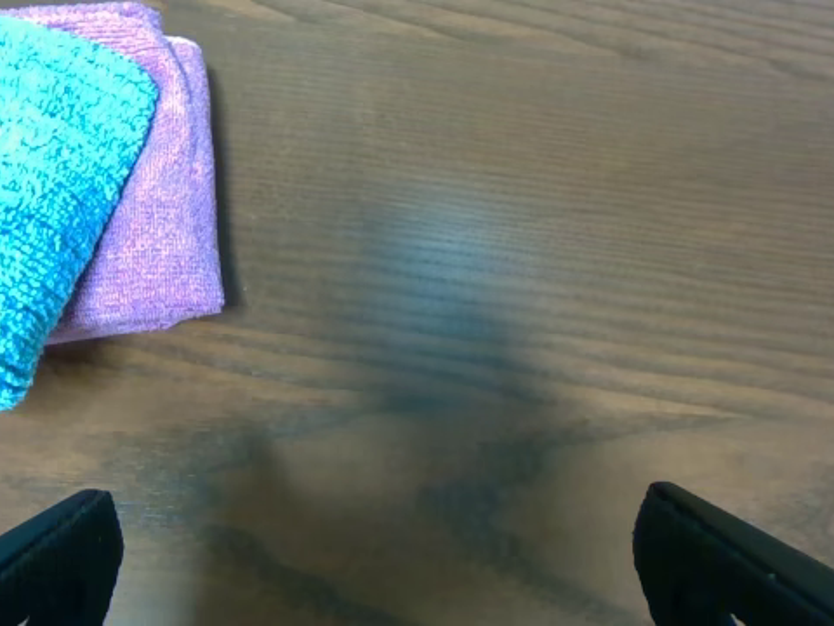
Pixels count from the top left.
Please give the three-axis offset from the jaws to the purple cloth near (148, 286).
Left: 6.4cm, up: 0.6cm, forward: 8.2cm.
